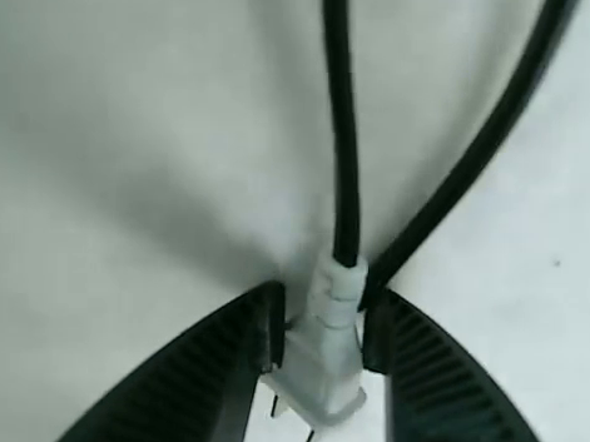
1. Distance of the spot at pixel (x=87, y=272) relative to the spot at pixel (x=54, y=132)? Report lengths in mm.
34 millimetres
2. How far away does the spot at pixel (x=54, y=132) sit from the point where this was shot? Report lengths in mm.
92 millimetres
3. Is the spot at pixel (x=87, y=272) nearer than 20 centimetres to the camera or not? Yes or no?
Yes
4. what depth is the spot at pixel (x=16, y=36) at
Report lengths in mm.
81 millimetres
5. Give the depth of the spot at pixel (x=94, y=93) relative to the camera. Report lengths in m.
0.086 metres
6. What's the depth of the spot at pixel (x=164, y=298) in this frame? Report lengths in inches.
4.7 inches
